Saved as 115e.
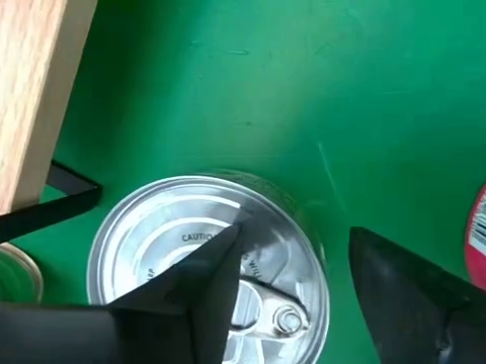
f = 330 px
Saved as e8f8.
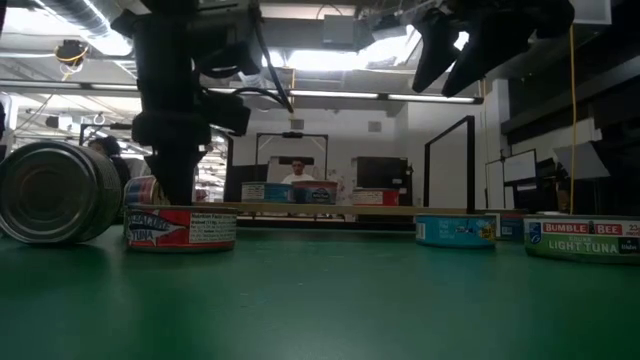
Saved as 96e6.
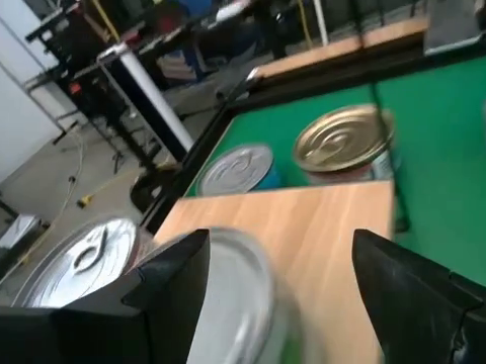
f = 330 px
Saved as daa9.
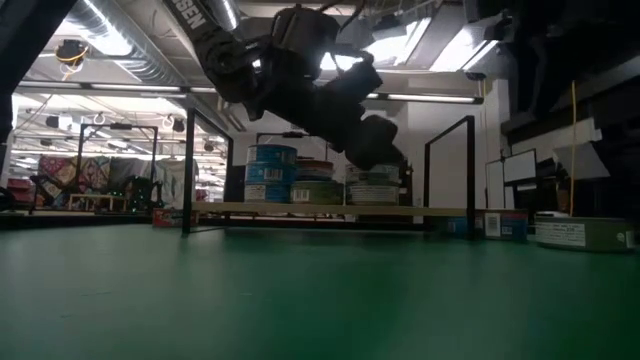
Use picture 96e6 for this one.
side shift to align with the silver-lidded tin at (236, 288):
1.7 centimeters left
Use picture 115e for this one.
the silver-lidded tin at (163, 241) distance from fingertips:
4.1 centimeters
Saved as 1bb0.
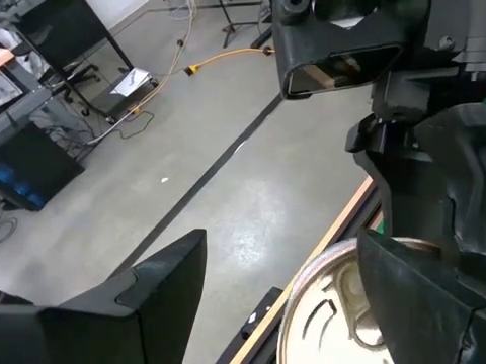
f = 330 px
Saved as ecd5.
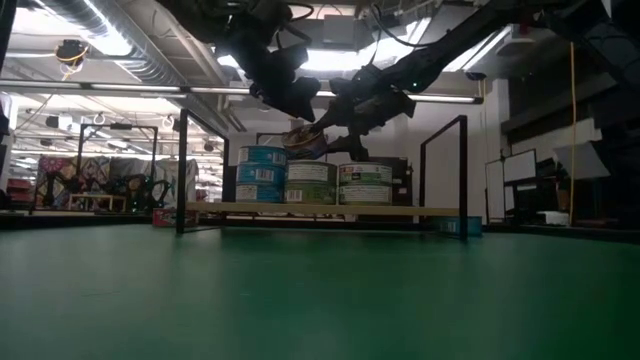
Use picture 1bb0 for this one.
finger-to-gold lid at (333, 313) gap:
7.4 centimeters
